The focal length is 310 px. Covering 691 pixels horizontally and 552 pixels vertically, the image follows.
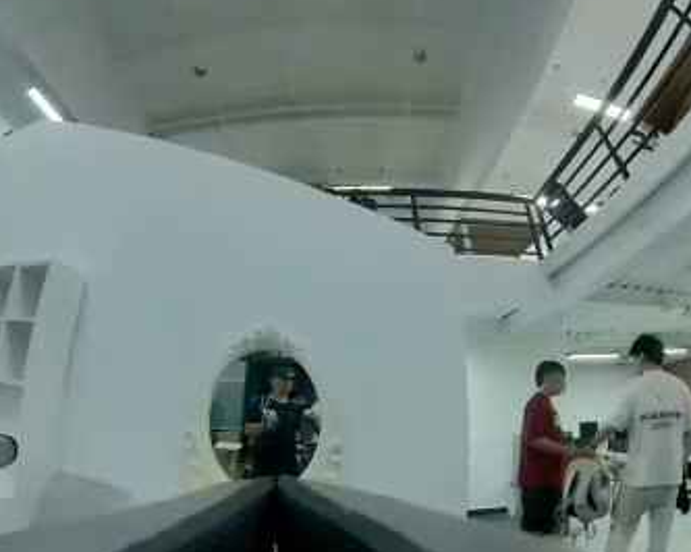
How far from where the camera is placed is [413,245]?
59.67 inches

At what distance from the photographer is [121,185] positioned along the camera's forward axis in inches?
64.48

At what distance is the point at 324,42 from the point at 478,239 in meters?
3.343

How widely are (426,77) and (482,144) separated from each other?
1364mm

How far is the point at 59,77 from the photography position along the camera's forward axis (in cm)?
327.0

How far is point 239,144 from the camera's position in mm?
5584

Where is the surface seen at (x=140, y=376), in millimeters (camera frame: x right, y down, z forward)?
(-913, 436, 1155)

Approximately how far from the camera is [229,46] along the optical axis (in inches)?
155.00

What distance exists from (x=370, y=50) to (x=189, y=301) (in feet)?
14.787

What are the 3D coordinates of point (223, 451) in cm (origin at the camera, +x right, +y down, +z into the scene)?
(-47.3, 70.1, 105.8)

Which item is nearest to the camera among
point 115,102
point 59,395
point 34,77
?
point 59,395

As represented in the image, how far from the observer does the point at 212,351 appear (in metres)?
1.220

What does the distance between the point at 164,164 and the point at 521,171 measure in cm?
562.9

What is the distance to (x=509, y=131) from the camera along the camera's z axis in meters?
4.408

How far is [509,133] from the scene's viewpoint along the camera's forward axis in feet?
14.532

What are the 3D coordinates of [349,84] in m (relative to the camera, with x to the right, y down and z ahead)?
(0.155, -2.986, 4.681)

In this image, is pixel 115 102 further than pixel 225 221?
Yes

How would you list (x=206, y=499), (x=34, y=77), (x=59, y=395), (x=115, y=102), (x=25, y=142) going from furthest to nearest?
(x=115, y=102)
(x=34, y=77)
(x=25, y=142)
(x=59, y=395)
(x=206, y=499)

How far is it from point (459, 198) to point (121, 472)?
13.216 feet

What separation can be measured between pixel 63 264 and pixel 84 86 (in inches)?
189.37

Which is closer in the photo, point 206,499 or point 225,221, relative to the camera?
point 206,499

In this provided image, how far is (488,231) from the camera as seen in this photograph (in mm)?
3632

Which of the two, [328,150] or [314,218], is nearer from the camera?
[314,218]
